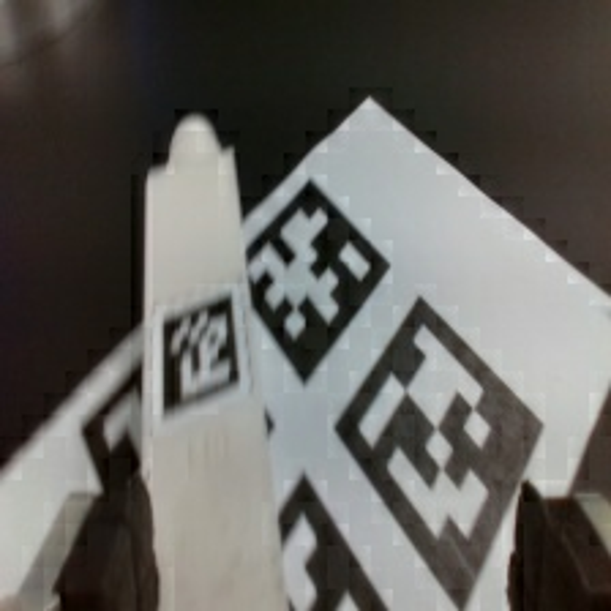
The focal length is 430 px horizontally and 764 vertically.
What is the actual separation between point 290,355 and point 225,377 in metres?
0.044

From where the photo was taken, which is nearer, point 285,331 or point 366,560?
point 366,560

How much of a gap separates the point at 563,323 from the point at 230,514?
0.128 meters

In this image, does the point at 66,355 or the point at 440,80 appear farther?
the point at 440,80

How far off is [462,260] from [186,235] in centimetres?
10.7

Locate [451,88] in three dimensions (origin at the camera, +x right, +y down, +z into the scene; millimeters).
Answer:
(76, -64, 231)

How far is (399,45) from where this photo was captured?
0.827 feet

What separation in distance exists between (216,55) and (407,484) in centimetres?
18.5

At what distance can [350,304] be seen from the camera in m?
0.166

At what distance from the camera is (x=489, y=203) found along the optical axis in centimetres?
18.9

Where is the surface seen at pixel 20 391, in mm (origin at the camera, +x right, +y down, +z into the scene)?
(-104, 18, 156)

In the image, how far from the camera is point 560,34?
0.830 ft

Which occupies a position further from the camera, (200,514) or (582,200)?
(582,200)

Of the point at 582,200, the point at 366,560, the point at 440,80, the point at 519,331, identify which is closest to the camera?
the point at 366,560

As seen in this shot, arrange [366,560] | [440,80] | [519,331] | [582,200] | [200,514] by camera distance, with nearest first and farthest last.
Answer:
[200,514]
[366,560]
[519,331]
[582,200]
[440,80]

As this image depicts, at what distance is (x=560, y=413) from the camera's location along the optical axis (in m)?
0.142

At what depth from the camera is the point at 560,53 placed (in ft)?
0.799

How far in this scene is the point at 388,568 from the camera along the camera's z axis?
122mm

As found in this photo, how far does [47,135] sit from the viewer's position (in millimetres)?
224

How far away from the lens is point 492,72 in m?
0.236

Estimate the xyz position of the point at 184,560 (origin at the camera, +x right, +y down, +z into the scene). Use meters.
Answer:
(-0.027, 0.032, 0.094)

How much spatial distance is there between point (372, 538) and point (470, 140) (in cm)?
13.2
